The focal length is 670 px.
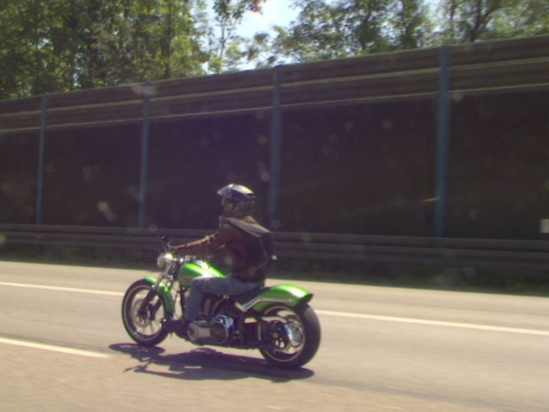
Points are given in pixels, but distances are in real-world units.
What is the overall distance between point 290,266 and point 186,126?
1223 centimetres

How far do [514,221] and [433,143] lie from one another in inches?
89.6

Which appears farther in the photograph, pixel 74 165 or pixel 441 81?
pixel 74 165

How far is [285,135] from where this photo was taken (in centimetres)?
1651

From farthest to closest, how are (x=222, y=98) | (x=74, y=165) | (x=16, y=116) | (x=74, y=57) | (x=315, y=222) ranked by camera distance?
1. (x=74, y=57)
2. (x=16, y=116)
3. (x=74, y=165)
4. (x=222, y=98)
5. (x=315, y=222)

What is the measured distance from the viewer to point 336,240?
14.7 meters

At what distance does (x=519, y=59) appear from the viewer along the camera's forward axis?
1436cm

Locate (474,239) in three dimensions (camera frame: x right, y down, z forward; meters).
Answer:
(4.15, 0.66, 14.54)

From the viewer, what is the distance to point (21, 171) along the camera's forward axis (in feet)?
67.3

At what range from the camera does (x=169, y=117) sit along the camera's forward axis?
1817cm

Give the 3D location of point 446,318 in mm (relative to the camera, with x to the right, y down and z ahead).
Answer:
(2350, 1490, 9624)

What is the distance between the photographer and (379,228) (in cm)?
1545

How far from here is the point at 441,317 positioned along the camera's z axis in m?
9.67

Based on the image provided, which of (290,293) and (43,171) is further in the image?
(43,171)

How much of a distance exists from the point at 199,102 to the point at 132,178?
2.84m

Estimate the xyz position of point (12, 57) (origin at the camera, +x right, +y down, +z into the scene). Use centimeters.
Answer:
(-1000, -545, 2465)

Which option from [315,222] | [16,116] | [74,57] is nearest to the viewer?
[315,222]

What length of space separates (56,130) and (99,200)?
2.71 m

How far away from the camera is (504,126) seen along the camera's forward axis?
14.3m

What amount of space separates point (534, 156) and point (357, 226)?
155 inches

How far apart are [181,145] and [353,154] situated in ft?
15.7

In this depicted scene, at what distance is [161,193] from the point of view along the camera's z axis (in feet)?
59.4

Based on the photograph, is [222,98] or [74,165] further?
[74,165]
